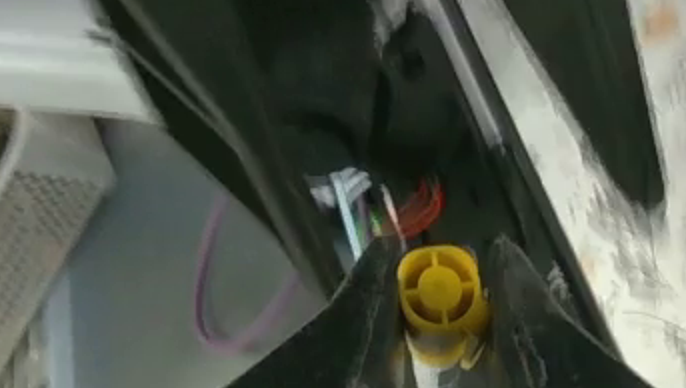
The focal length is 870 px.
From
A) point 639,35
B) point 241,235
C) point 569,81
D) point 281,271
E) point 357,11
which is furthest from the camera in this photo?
point 241,235

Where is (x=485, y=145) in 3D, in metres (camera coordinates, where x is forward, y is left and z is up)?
(0.498, -0.083, 0.029)

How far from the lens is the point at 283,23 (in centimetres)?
19.5

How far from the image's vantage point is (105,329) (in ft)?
2.528

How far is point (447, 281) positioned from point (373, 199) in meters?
0.430

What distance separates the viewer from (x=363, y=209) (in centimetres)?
56.2

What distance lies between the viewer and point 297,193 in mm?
151

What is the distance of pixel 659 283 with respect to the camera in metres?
0.397

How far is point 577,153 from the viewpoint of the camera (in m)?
0.452

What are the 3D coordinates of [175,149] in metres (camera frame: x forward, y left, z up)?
(0.762, 0.140, 0.039)

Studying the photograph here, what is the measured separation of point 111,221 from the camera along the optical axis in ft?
2.664

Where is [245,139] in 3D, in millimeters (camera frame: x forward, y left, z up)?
(146, 16, 9)

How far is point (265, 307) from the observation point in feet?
2.008

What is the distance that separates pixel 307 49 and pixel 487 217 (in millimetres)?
290

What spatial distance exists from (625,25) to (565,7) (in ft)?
0.042

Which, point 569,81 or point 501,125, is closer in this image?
point 569,81

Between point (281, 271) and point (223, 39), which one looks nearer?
point (223, 39)

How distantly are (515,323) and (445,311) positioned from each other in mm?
22

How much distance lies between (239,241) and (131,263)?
14.9 cm

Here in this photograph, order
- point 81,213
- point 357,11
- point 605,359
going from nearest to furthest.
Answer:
point 605,359
point 357,11
point 81,213

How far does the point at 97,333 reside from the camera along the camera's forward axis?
77.9cm

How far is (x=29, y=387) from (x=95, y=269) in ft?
0.430

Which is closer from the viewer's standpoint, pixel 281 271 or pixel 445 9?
pixel 445 9
